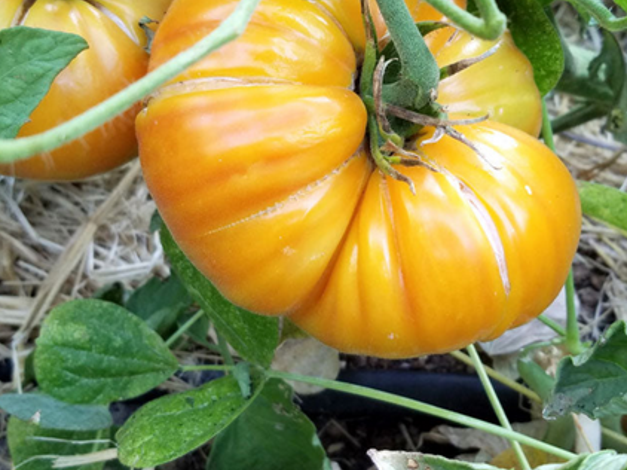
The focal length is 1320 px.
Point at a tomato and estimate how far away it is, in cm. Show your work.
Location: (321, 177)
Edge pixels: (164, 20), (538, 311)
Size in pixels = √((538 - 164)² + (311 - 20)²) = 474 px
Actual size ≈ 12.3 cm
Distance from the camera = focal length · actual size / size in pixels = 1320 · 12.3 / 474 = 34.3 cm
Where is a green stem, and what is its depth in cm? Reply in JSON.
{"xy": [141, 85], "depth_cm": 25.5}
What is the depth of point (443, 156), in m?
0.35
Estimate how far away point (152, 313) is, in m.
0.46
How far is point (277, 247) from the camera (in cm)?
33.5
